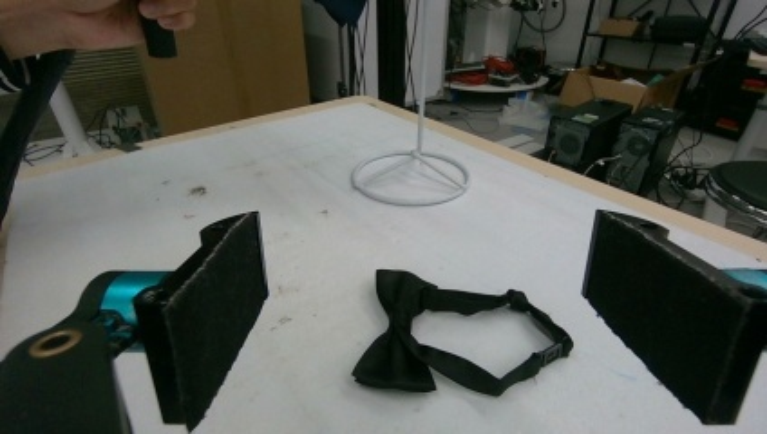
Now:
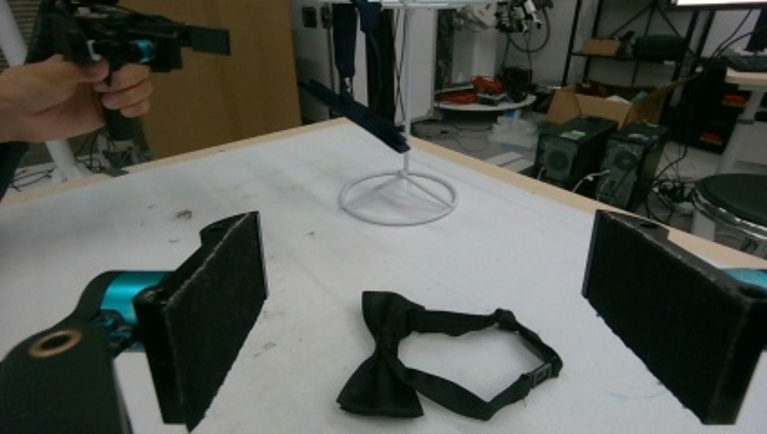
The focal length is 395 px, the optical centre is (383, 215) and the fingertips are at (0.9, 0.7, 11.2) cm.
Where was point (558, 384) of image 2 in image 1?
[568, 363]
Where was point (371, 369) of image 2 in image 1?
[385, 345]
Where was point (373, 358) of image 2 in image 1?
[387, 334]
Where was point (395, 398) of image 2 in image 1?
[409, 373]
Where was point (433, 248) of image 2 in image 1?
[445, 229]
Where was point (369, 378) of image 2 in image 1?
[384, 353]
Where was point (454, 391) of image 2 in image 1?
[467, 367]
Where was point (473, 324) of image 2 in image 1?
[485, 304]
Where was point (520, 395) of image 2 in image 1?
[530, 373]
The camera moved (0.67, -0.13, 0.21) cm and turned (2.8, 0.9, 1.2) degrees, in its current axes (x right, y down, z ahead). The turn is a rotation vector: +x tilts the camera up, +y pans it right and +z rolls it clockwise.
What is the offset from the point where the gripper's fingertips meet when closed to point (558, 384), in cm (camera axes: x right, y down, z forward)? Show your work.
Match in image 1: (568, 363)
Lens distortion: small
With the camera's turn undone = (568, 363) rotated by (-2.8, -0.9, -1.2) degrees = (567, 380)
Parallax in x = 567 − 558 = 9 px, too small to triangulate
Estimated depth ≈ 23.8 cm
Right of the camera = (x − centre x) × depth ÷ focal length = (558 − 383) × 23.8 ÷ 395 = 10.5 cm
Down from the camera = (y − centre y) × depth ÷ focal length = (384 − 215) × 23.8 ÷ 395 = 10.2 cm
From the fingertips = (right, down, depth) − fingertips = (10.5, 10.2, 23.8) − (0.9, 0.7, 11.2) = (9.6, 9.5, 12.6) cm
Is that point where the fingertips would close? no
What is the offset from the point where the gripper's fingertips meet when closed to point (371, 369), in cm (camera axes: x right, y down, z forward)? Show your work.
Match in image 1: (385, 345)
Lens distortion: small
With the camera's turn undone = (385, 345) rotated by (-2.8, -0.9, -1.2) degrees = (382, 367)
Parallax in x = 382 − 371 = 11 px
Pixels from centre = 382 − 383 = -1 px
Depth = (focal length × move right − pixels from centre × move ahead) ÷ parallax = (395 × 0.67 − (-1) × 0.21) ÷ 11 = (264.65 − (-0.21)) ÷ 11 = 264.86 ÷ 11 = 24.1 cm
Right of the camera = (x − centre x) × depth ÷ focal length = (371 − 383) × 24.1 ÷ 395 = -0.7 cm
Down from the camera = (y − centre y) × depth ÷ focal length = (369 − 215) × 24.1 ÷ 395 = 9.4 cm
From the fingertips = (right, down, depth) − fingertips = (-0.7, 9.4, 24.1) − (0.9, 0.7, 11.2) = (-1.6, 8.7, 12.9) cm
Is that point where the fingertips would close? no
